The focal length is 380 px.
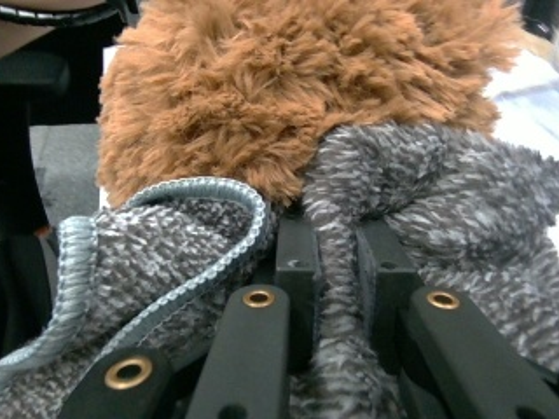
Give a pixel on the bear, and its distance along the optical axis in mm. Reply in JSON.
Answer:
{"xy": [287, 86], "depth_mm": 105}

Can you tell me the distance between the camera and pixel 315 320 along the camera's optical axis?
0.262 feet

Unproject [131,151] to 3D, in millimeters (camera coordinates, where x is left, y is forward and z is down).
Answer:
(45, 116, -18)

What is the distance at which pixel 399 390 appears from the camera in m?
0.076

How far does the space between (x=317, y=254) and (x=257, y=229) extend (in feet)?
0.051

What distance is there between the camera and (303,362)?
0.078 m

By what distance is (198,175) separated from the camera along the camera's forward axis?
0.108 metres

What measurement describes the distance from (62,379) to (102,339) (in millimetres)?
11

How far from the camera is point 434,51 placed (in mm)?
122

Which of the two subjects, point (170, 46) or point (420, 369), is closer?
point (420, 369)

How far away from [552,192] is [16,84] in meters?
0.461

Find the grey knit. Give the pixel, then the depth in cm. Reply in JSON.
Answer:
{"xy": [444, 191], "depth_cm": 10.2}

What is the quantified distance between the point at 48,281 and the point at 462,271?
1.244 feet

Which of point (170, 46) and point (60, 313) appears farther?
point (170, 46)

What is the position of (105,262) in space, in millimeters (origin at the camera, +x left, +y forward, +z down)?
(38, 85, 12)

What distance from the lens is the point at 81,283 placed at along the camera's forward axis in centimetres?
8.2

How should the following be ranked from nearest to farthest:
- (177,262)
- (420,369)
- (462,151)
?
(420,369), (177,262), (462,151)

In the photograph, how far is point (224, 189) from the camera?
9.5 cm

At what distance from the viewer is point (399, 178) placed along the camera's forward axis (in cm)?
10.0
